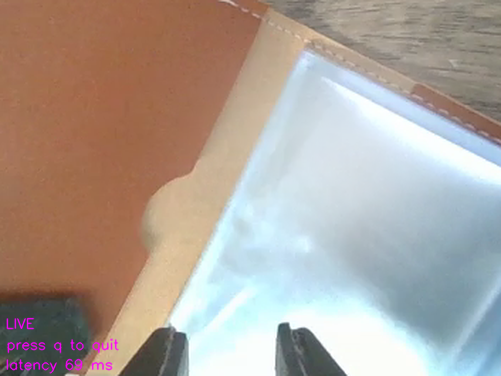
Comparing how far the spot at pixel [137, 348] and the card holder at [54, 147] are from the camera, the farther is the spot at pixel [137, 348].
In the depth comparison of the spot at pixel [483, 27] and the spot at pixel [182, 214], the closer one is the spot at pixel [483, 27].
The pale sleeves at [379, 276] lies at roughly 4.7 in from the camera.
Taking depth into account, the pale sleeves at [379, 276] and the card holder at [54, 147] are 2.9 in apart.
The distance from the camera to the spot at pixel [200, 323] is 5.7 in.
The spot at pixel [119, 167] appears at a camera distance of 4.7 in.
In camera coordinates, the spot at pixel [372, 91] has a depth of 4.7 in.
